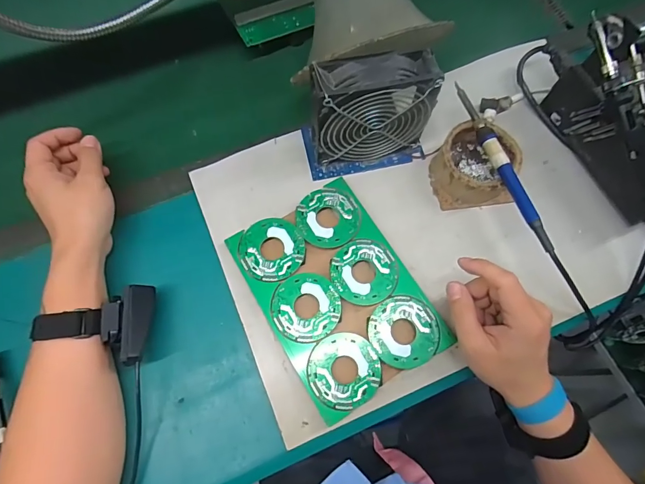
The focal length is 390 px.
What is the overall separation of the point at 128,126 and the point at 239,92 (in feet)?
0.479

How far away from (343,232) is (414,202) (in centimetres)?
9.7

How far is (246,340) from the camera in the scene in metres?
0.392

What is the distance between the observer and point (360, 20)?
0.358m

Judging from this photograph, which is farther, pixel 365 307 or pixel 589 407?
pixel 589 407

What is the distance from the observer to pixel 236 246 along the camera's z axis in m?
0.412

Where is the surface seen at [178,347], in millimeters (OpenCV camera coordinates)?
(-146, 107, 393)

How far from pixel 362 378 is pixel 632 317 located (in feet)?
1.871

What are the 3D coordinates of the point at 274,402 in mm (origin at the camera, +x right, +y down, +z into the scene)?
(-46, 155, 373)

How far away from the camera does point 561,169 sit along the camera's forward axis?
1.496 ft

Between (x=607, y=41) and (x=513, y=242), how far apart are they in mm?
214

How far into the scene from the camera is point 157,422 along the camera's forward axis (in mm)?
374

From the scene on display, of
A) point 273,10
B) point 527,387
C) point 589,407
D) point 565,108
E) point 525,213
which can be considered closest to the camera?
point 527,387

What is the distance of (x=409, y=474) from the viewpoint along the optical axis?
51.6 cm

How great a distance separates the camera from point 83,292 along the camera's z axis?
35.2 centimetres

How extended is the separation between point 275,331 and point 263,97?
315mm

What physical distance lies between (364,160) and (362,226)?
0.083m

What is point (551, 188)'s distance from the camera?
450mm

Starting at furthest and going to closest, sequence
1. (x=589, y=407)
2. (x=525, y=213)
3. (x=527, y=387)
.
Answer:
(x=589, y=407)
(x=525, y=213)
(x=527, y=387)

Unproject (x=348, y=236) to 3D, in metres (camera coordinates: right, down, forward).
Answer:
(0.028, -0.006, 0.418)

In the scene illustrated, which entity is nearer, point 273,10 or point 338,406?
point 338,406

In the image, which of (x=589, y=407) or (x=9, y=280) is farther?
(x=589, y=407)

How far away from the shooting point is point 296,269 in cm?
40.6
